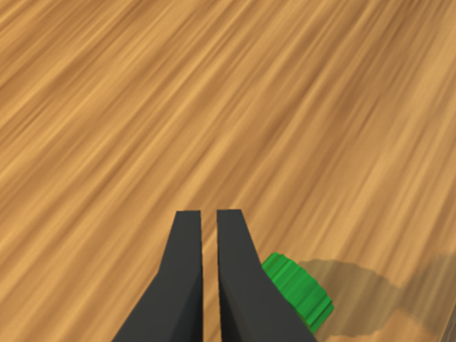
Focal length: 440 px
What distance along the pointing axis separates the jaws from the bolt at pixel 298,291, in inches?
0.6 in

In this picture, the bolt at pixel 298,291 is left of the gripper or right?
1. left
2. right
2. right

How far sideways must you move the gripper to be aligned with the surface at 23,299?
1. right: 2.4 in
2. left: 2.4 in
2. left: 2.4 in

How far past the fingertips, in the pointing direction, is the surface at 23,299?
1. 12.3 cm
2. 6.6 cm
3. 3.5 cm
3. 3.5 cm

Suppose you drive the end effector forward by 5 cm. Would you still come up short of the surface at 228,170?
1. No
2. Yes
2. Yes

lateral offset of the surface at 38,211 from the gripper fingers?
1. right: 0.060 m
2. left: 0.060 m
2. left: 0.060 m

